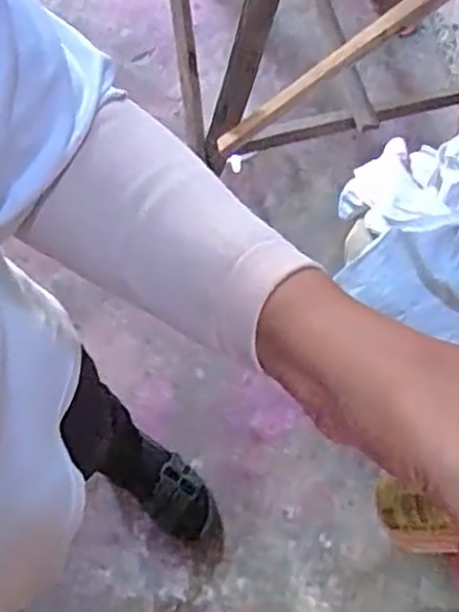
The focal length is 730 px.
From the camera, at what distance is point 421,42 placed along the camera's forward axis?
152.1 centimetres

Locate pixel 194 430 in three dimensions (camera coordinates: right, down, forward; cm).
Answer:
(-5.8, 20.4, 131.6)

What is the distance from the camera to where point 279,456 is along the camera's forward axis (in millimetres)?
1302

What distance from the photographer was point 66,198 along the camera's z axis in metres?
0.343

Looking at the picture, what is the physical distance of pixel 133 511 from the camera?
1288 mm

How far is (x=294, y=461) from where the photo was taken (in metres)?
1.297

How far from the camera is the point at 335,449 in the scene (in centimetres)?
130.7

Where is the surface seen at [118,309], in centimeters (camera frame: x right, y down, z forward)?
(-20.5, -0.1, 138.9)

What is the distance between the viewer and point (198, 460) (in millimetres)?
1293

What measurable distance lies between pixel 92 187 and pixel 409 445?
0.597 feet

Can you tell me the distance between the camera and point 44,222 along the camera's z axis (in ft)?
1.150

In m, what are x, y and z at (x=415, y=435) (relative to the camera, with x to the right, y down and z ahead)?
(0.060, 0.040, 0.243)

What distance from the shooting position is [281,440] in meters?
1.314

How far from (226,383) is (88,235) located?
1.028 metres
